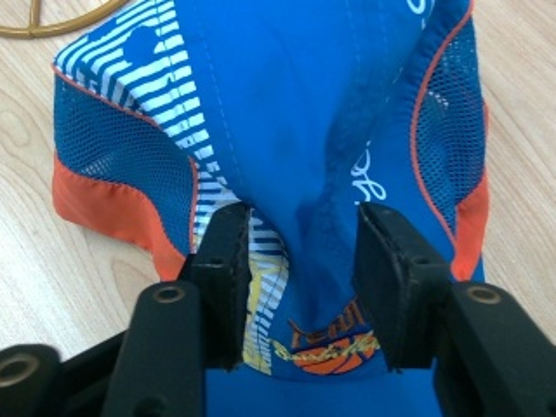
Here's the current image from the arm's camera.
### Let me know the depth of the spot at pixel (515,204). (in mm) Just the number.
199

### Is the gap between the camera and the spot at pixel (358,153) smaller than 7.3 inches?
Yep.

